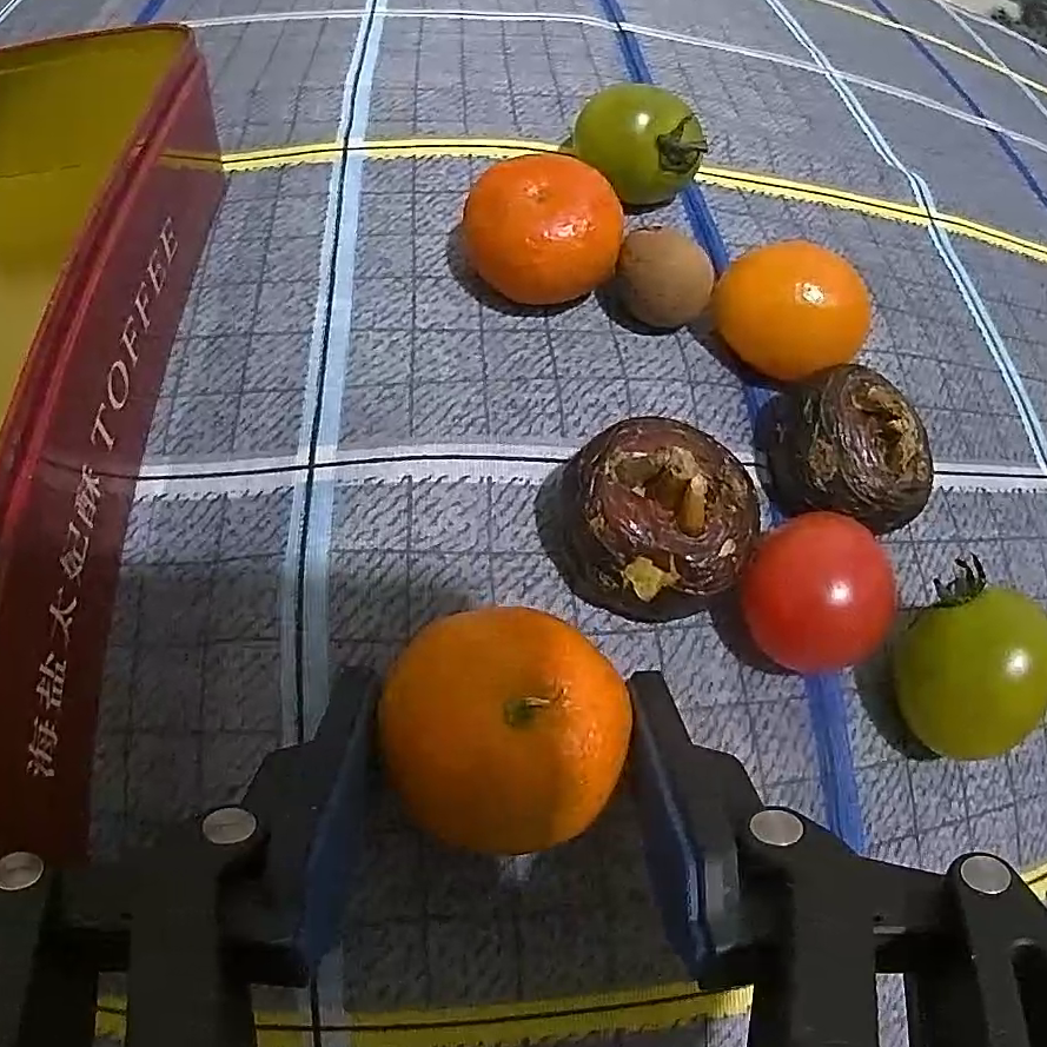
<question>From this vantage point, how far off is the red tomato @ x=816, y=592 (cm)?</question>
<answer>Around 11.9 cm.</answer>
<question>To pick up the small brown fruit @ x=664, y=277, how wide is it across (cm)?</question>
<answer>Around 2.3 cm.</answer>
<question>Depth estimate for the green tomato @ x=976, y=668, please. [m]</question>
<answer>Around 0.110 m.</answer>
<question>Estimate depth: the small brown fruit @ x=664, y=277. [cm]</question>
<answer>Around 15.9 cm.</answer>
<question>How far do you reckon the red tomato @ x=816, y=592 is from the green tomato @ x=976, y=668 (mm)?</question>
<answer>Around 36 mm.</answer>
